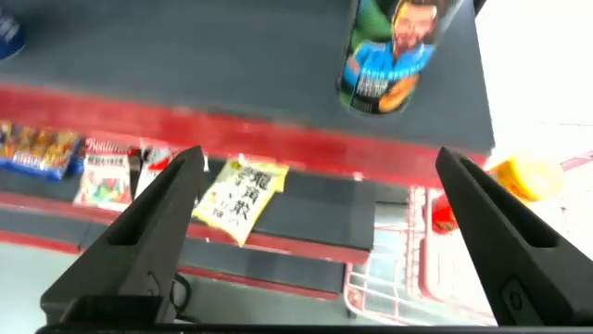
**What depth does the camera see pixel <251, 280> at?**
1.01 m

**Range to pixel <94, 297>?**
0.06 m

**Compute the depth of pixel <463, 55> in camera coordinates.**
0.29 m

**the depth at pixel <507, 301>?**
0.08 m

